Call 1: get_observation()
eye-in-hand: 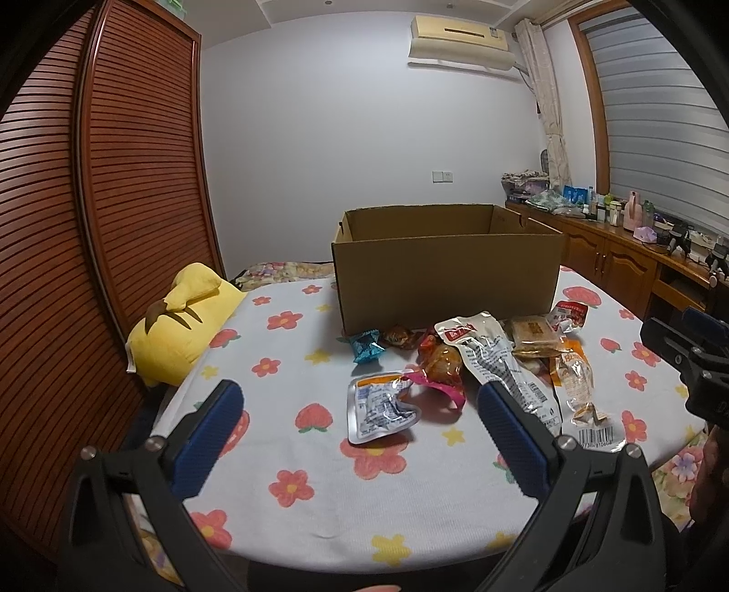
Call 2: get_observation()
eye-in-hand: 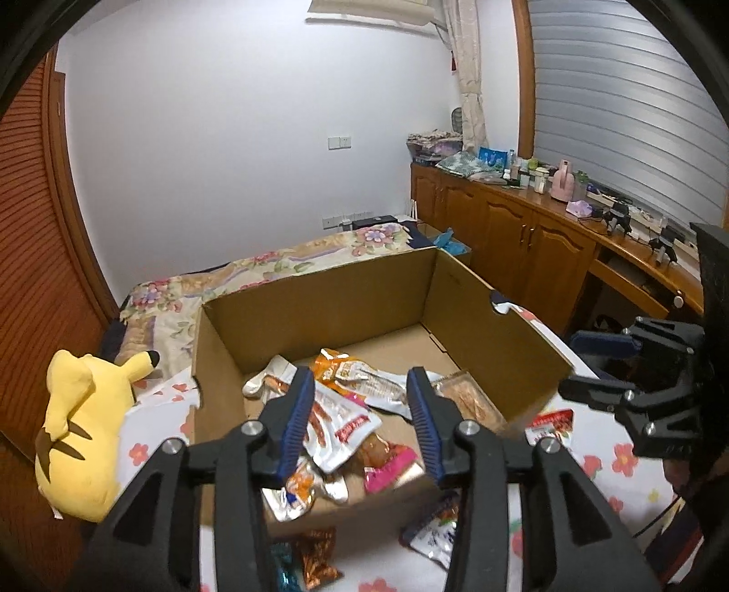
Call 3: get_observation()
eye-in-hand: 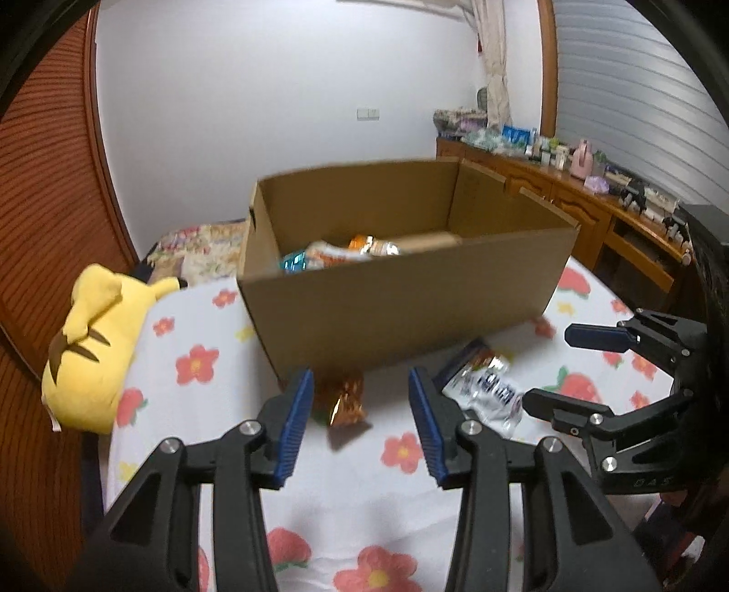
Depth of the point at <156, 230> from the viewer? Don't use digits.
one hundred sixty-eight centimetres
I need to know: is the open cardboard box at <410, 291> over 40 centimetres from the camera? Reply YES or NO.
NO
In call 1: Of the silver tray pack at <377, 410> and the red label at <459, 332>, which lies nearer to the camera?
the silver tray pack
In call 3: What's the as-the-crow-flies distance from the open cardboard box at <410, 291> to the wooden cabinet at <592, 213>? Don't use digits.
one hundred thirty-five centimetres
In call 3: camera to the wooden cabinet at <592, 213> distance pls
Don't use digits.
ninety-three centimetres
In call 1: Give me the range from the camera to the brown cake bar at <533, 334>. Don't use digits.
twenty-seven centimetres
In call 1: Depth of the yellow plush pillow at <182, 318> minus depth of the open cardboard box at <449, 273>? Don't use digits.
twenty-four centimetres
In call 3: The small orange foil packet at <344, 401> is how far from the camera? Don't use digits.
twenty-one centimetres
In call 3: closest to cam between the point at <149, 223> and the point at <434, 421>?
the point at <434, 421>
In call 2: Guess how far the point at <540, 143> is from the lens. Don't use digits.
one hundred thirty-four centimetres
